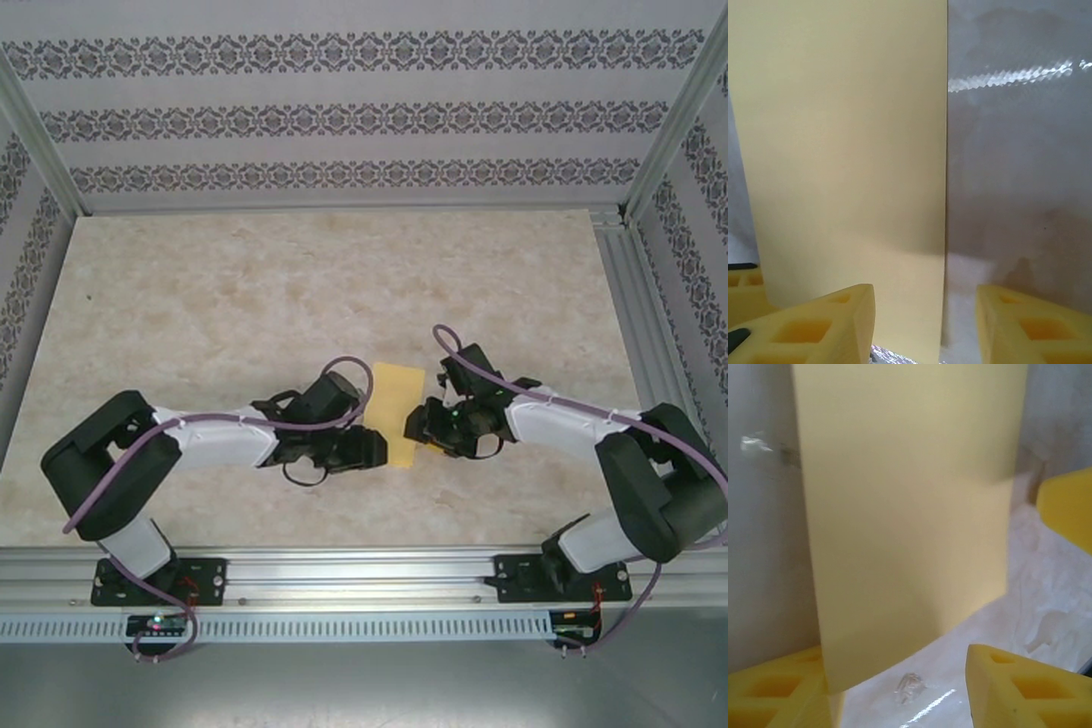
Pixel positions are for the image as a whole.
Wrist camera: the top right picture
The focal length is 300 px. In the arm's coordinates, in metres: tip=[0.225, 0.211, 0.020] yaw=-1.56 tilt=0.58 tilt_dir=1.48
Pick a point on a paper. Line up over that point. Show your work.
Paper: at (840, 151)
Spot straight below the gripper: (946, 274)
Error right in the picture: about -0.045 m
Error up in the picture: about 0.038 m
Picture right, in the arm's axes = (cos(yaw), sin(yaw)) = (cos(-1.56), sin(-1.56)) = (0.011, -1.000)
Picture up, in the arm's axes = (-sin(yaw), cos(yaw)) = (1.000, 0.011)
Move = error right * picture right + error up * picture up = -0.045 * (0.011, -1.000) + 0.038 * (1.000, 0.011) = (0.038, 0.045) m
Goal = tip + move = (0.225, 0.211) + (0.038, 0.045) = (0.263, 0.256) m
Distance to move = sqrt(0.038^2 + 0.045^2) = 0.059 m
Lined up before the move (within 0.02 m)? 0.059 >= 0.02, so no
